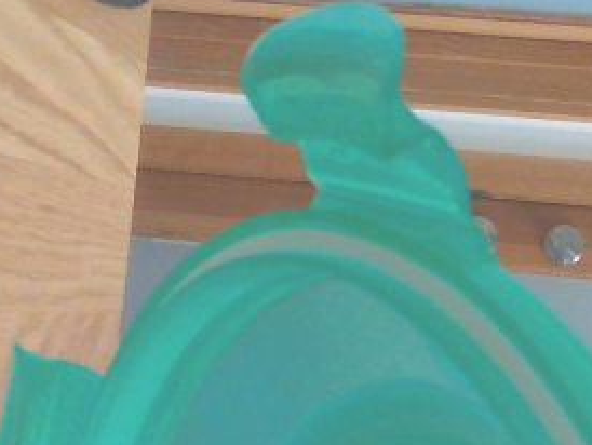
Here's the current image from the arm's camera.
- From where this photo was taken, how far away is pixel (x=543, y=279) (metres)?
- 1.95 m
- How far back from the lens is pixel (x=530, y=76) (metres)?
- 1.69 m
- Seen from the camera, which is farther off, pixel (x=145, y=14) or pixel (x=523, y=180)?
- pixel (x=523, y=180)
- What's the distance to pixel (x=504, y=42) from the camera position (metres)?
- 1.70 m
- Tell me the distance from the camera to pixel (x=450, y=5). Give it in metres.
- 1.53 m
- What's the z-distance of pixel (x=523, y=81) from the camera (metres)?
- 1.69 m
- What's the 3D distance pixel (x=504, y=42) to pixel (x=145, y=14) (metres)?
- 1.25 m
- Any idea how far pixel (x=523, y=81) is from pixel (x=530, y=76) (metres)?
- 0.01 m
